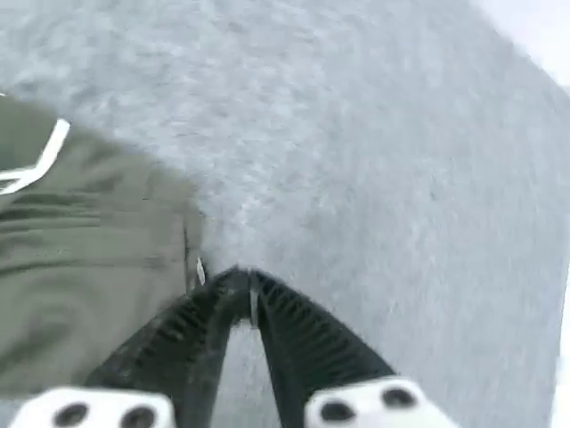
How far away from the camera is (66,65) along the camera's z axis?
0.20 metres

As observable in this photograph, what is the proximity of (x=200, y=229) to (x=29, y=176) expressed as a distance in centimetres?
8.5

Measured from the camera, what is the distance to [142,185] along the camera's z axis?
0.21 metres

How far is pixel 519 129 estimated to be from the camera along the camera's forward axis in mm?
339

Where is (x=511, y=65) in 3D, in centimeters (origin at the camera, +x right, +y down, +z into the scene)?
(19.2, -11.8, 33.7)

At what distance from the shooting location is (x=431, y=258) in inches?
11.81

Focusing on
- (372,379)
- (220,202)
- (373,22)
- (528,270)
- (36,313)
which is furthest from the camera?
(528,270)

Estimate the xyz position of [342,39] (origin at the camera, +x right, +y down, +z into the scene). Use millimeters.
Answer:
(41, -111, 268)

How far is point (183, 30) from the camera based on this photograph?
225 mm

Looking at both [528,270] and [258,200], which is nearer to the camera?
[258,200]

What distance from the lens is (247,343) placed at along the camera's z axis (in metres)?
0.24

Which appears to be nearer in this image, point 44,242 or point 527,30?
point 44,242

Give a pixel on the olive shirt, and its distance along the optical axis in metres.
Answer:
(80, 259), 0.195 metres

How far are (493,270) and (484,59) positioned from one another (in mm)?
169

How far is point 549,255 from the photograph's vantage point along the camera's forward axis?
353mm

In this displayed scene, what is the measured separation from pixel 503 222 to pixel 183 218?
258mm

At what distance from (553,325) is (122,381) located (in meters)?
0.39

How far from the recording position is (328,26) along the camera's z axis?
264 mm
